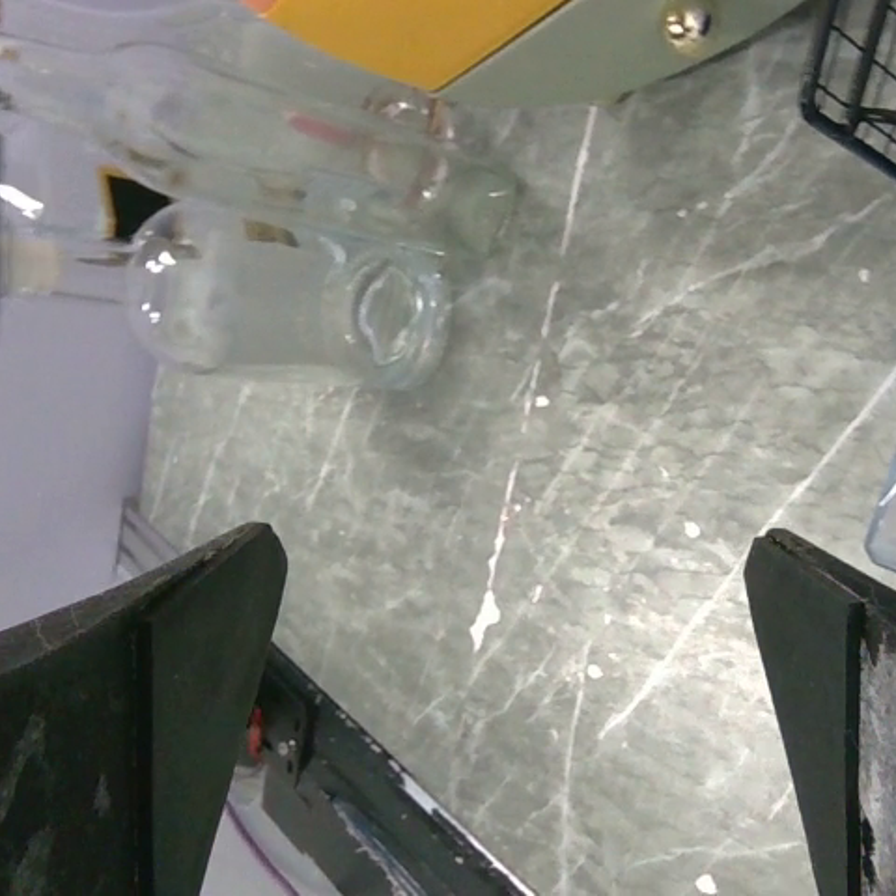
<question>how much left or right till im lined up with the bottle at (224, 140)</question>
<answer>From here, 136 mm to the left.</answer>
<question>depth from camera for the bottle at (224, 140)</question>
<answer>I'd estimate 354 mm.</answer>
